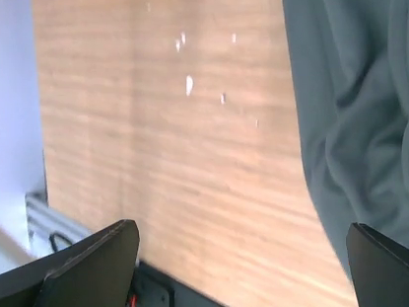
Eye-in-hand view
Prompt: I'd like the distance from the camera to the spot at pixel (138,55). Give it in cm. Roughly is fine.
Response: 44

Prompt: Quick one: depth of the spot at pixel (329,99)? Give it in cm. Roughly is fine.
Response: 27

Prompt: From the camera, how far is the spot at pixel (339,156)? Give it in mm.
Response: 263

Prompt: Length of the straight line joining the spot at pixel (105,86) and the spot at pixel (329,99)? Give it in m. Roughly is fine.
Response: 0.31

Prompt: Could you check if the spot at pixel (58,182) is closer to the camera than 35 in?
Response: yep

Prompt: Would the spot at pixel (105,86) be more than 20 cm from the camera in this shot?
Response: yep

